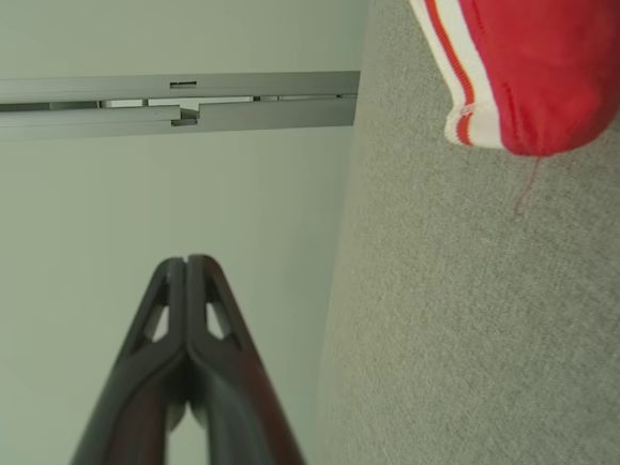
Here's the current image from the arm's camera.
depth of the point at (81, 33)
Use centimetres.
43 cm
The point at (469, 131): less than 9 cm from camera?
no
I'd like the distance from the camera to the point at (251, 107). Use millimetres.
500 mm
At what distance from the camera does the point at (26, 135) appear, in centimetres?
45 cm
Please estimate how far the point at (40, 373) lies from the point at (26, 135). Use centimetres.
30 cm
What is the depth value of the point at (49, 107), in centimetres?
45 cm
